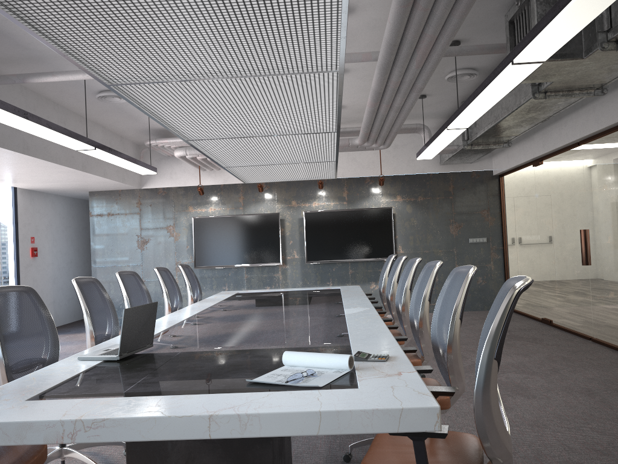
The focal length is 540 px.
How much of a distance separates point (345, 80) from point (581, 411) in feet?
14.6

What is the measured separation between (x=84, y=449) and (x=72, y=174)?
17.1 feet

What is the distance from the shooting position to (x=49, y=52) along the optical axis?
5274mm

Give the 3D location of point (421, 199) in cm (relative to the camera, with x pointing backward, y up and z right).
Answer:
(-978, 60, 206)

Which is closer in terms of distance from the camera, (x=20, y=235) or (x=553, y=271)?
(x=553, y=271)

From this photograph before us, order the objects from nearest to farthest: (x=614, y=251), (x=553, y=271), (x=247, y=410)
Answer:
(x=247, y=410)
(x=614, y=251)
(x=553, y=271)

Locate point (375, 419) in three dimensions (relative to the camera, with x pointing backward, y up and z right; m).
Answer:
(-1.86, -0.65, 0.23)

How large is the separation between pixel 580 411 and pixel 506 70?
8.36 feet

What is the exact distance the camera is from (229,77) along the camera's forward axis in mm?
3012

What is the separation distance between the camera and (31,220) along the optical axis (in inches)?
378

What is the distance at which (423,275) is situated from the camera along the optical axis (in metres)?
4.15

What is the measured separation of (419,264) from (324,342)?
22.5ft

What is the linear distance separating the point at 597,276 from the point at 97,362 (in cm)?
570

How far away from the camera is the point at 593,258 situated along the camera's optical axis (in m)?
6.40

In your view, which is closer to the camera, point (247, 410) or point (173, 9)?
point (247, 410)

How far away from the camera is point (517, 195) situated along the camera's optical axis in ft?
29.2

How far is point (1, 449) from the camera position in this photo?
2.46m

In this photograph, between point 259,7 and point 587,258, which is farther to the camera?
point 587,258

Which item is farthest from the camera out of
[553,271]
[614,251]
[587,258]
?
[553,271]

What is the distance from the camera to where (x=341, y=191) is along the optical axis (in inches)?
388

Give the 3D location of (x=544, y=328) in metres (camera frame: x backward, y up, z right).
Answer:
(-7.57, -1.36, 3.32)

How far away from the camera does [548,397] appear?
14.3 ft

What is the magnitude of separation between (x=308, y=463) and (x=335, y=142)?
3.01 meters
